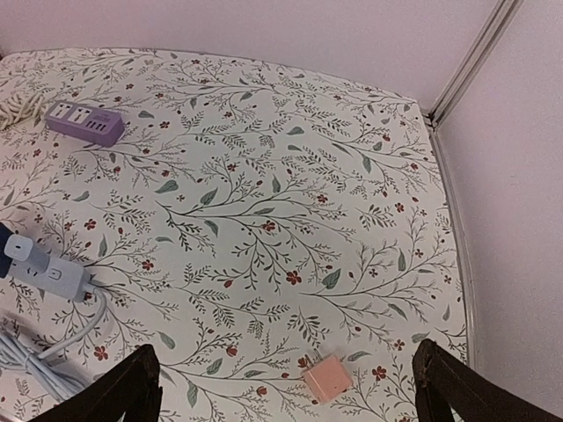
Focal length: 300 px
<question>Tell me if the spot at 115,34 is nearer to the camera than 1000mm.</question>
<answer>Yep</answer>
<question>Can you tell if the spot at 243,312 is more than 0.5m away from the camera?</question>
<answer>Nope</answer>
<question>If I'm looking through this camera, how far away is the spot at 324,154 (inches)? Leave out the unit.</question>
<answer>19</answer>
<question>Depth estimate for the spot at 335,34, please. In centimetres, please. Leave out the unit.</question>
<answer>52</answer>
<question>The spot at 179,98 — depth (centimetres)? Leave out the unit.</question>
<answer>49</answer>
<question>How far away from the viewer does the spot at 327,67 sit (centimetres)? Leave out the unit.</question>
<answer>58</answer>
